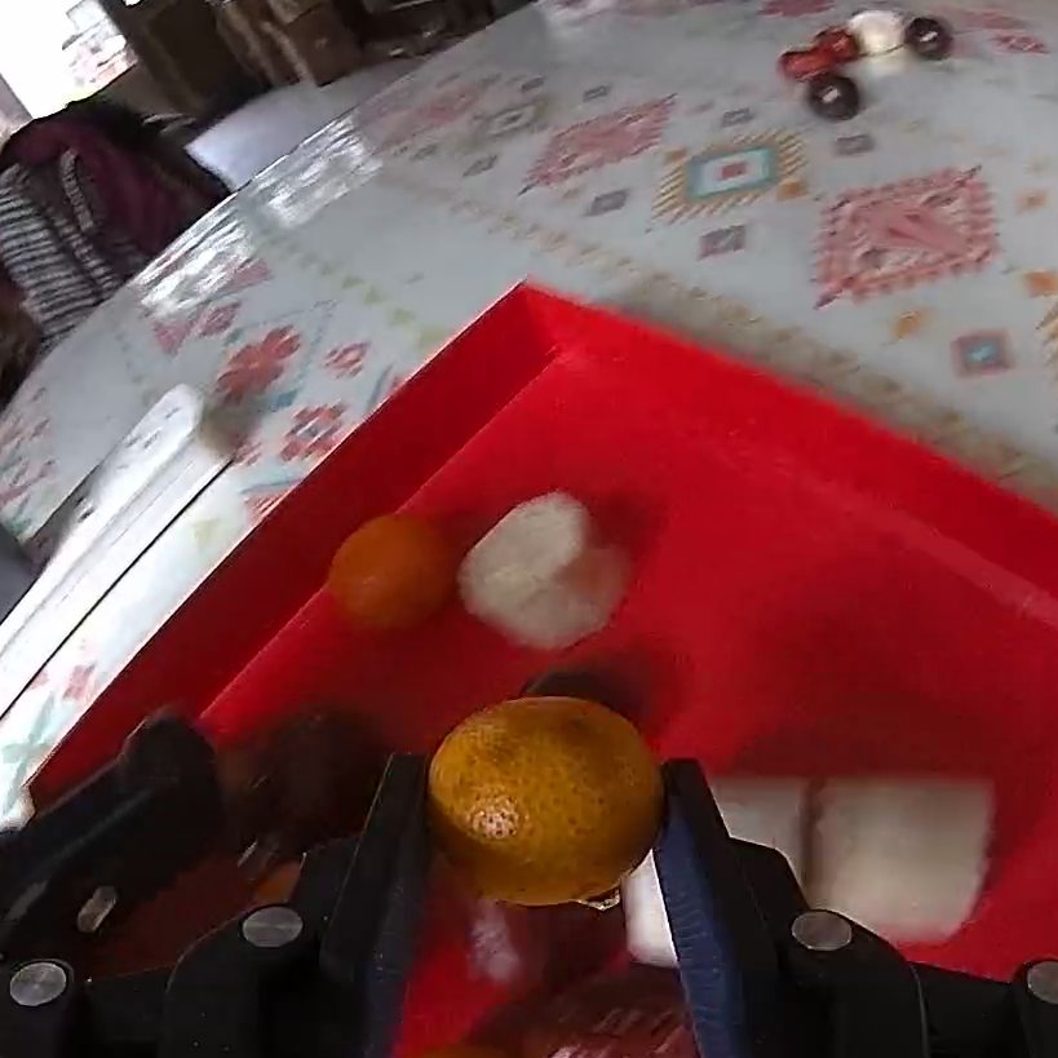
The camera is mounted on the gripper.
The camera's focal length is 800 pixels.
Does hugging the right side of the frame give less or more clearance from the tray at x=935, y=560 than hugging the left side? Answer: Less
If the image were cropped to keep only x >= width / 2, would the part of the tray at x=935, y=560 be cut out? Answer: No
